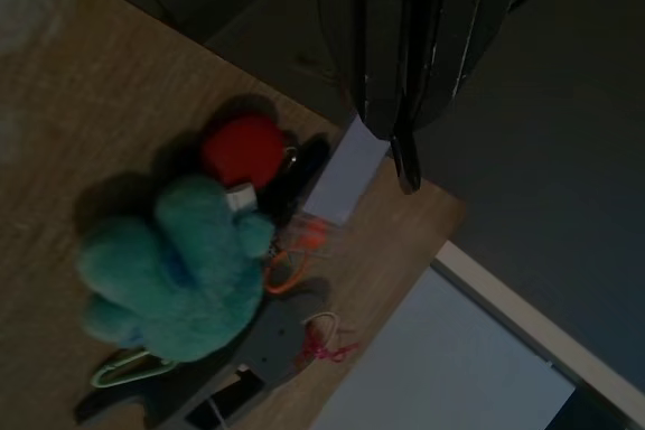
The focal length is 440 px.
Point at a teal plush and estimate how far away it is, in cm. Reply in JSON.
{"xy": [175, 282], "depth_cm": 17.7}
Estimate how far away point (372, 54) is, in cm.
7.6
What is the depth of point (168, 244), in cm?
17.9
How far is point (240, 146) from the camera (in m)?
0.20
